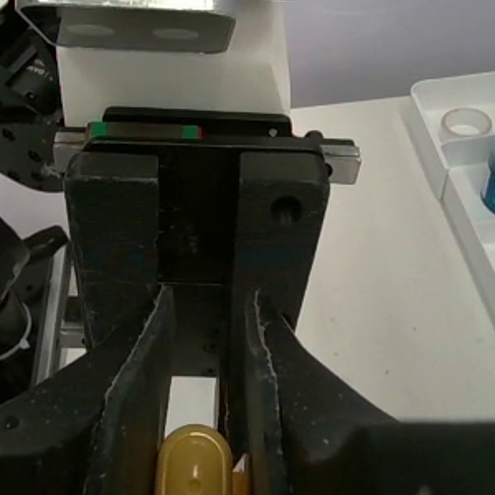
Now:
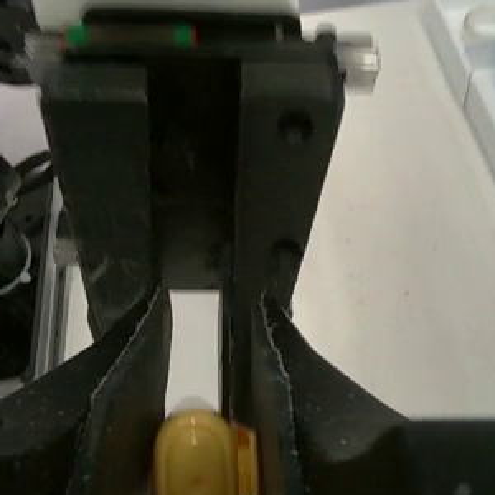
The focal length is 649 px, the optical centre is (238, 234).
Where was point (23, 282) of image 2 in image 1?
[22, 349]
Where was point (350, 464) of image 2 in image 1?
on the gripper
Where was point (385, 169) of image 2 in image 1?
[368, 254]
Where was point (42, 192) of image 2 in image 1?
[43, 263]
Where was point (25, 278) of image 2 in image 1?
[24, 345]
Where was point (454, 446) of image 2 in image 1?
on the gripper
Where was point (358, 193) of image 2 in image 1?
[343, 276]
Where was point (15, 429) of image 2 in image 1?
on the gripper
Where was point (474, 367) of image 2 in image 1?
hidden
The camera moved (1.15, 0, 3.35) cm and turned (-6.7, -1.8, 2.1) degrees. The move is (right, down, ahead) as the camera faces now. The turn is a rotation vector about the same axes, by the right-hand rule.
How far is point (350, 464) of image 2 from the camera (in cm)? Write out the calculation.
Same point in image 1: it moves with the camera, so can't triangulate
Depth by eye ~ 4.3 cm
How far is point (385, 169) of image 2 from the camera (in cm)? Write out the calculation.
Same point in image 1: (368, 254)
Lens distortion: small
Without the rotation = (368, 254) rotated by (6.7, 1.8, -2.1) degrees = (389, 173)
Parallax in x = 389 - 385 = 4 px, too small to triangulate
Depth by eye ~ 54.8 cm
